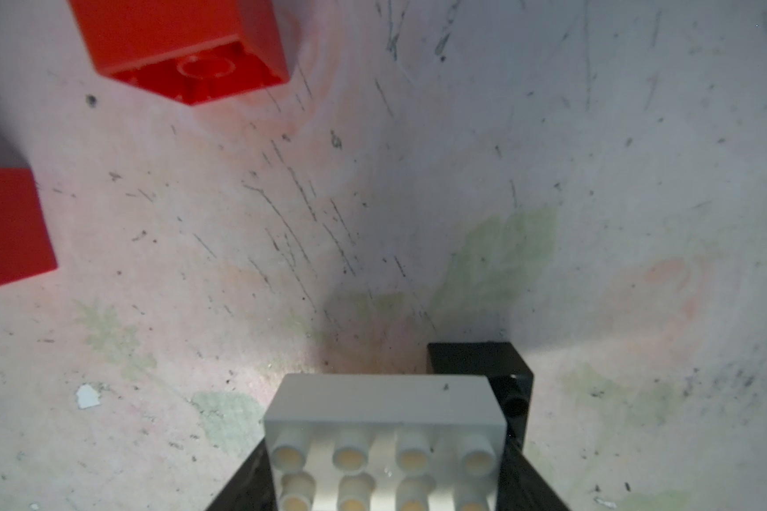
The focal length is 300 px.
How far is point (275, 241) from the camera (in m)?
0.103
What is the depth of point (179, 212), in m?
0.101
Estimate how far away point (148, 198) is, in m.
0.100
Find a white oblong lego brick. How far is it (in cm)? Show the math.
Pixel: (477, 458)
Endpoints: (469, 434), (483, 476)
Apparent size = √((483 − 469)² + (476 − 434)²) = 44 px
Actual size ≈ 1.1 cm
Distance from the camera = focal length × actual size / apparent size = 300 × 1.1 / 44 = 7.5 cm
